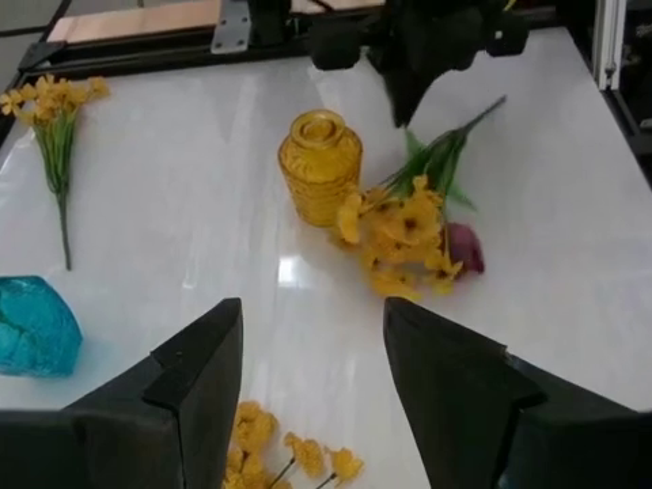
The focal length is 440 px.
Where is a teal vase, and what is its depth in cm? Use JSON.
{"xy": [11, 334], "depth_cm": 32.0}
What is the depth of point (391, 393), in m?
0.34
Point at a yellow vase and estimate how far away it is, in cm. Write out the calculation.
Location: (321, 147)
Opposite edges: (283, 142), (351, 187)
Size in pixels = sqrt((351 - 283)^2 + (187 - 142)^2) = 82 px
Physical size: about 7.0 cm
Depth = focal length * physical size / size in pixels = 440 * 7.0 / 82 = 37.6 cm
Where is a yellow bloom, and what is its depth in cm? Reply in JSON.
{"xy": [306, 448], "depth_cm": 30.7}
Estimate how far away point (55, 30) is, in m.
0.72
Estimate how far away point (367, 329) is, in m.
0.37
